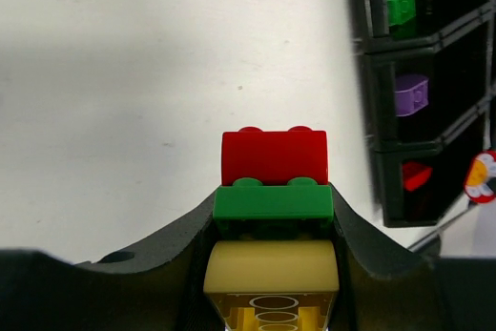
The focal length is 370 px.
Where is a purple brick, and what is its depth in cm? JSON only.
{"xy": [411, 86], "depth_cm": 43.3}
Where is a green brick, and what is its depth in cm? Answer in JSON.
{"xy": [252, 210], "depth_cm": 9.5}
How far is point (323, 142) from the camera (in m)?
0.109
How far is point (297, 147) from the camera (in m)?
0.108
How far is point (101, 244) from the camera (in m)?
0.263
